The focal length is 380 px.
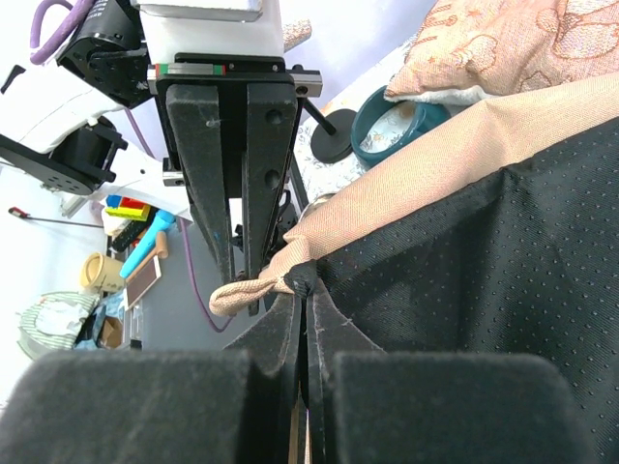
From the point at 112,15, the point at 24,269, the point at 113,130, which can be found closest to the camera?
the point at 112,15

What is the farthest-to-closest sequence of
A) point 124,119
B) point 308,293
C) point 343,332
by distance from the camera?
1. point 124,119
2. point 308,293
3. point 343,332

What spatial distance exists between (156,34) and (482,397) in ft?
0.594

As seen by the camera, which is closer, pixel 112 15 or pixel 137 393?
pixel 137 393

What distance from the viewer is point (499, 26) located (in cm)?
47.0

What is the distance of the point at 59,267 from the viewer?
2307 mm

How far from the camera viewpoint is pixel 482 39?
0.476 metres

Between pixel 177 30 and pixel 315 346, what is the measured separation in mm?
147

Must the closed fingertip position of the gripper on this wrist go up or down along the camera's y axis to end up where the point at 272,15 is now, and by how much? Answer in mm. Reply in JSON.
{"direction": "up", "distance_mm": 112}

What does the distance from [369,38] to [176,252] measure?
649 mm

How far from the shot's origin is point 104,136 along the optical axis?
1.481ft

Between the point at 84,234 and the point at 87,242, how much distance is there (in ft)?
0.206

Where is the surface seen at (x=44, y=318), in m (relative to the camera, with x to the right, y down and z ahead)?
(-1.362, 0.424, 1.933)

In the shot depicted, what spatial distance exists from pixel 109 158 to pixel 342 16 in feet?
1.634

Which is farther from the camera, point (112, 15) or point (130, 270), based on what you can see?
point (130, 270)

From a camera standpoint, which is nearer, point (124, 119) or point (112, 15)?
point (112, 15)

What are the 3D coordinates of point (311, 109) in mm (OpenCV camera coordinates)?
(4, -220, 661)

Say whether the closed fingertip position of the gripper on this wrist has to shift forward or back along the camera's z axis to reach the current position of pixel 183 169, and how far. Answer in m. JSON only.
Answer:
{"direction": "forward", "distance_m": 0.053}

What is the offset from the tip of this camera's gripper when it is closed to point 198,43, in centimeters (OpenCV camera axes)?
(-4.7, -10.3, 1.5)

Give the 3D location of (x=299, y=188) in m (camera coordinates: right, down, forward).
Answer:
(-0.021, -0.093, 0.749)

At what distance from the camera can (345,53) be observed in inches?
29.74

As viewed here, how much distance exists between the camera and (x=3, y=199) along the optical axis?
2.282 meters

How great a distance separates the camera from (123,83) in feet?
0.860

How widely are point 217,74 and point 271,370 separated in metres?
0.155

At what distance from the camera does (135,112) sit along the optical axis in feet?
2.425

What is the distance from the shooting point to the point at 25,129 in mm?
364

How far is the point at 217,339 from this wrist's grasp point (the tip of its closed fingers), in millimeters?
637
